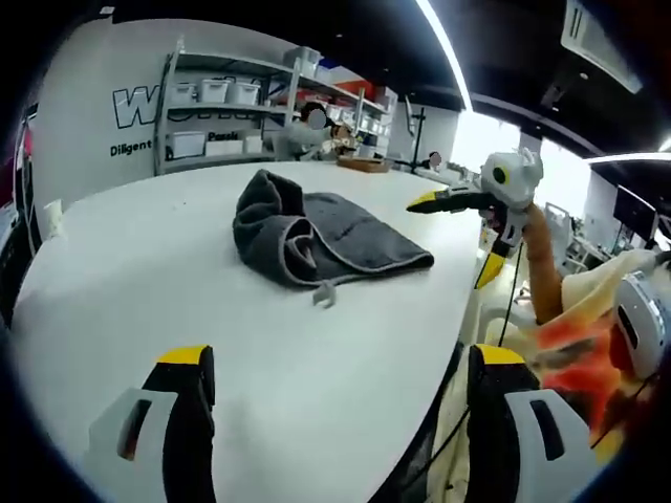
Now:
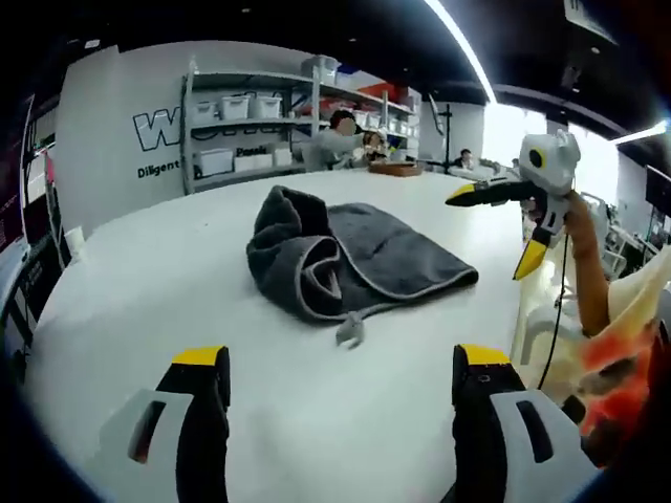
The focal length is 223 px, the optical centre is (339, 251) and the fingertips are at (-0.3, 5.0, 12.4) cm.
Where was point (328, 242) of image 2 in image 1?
[304, 222]
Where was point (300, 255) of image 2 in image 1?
[283, 229]
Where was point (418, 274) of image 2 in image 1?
[381, 253]
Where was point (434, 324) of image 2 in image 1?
[396, 295]
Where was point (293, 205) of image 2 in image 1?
[275, 188]
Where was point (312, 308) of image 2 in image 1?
[293, 273]
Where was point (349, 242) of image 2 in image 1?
[320, 225]
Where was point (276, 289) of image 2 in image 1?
[259, 259]
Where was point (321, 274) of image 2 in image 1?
[299, 247]
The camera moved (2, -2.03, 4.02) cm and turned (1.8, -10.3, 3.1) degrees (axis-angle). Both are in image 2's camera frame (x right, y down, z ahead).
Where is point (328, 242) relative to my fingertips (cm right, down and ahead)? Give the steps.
In image 1: (304, 222)
Lens distortion: small
Without the rotation = (304, 222) rotated by (-1.8, 10.3, -3.1) degrees = (343, 230)
Shift in x = 343 − 328 = 15 px
Pixels from centre = 343 − 339 = 4 px
Depth = (focal length × move right − pixels from centre × move ahead) ÷ shift = (223 × 2 − 4 × 4.02) ÷ 15 = (446 − 16.08) ÷ 15 = 429.92 ÷ 15 = 28.7 cm
Right of the camera = (x − centre x) × depth ÷ focal length = (328 − 339) × 28.7 ÷ 223 = -1.4 cm
Down from the camera = (y − centre y) × depth ÷ focal length = (242 − 251) × 28.7 ÷ 223 = -1.2 cm
From the fingertips = (right, down, depth) − fingertips = (-1.4, -1.2, 28.7) − (-0.3, 5.0, 12.4) = (-1.1, -6.2, 16.3) cm
Between the fingers? no
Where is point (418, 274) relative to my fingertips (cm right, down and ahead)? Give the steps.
In image 1: (381, 253)
Lens distortion: too large to triangulate
Depth by eye ≈ 27.4 cm
Right of the camera ≈ 10.2 cm
Down from the camera ≈ 2.9 cm
From the fingertips = (right, down, depth) − fingertips = (10.2, 2.9, 27.4) − (-0.3, 5.0, 12.4) = (10.5, -2.1, 15.0) cm
Between the fingers? no
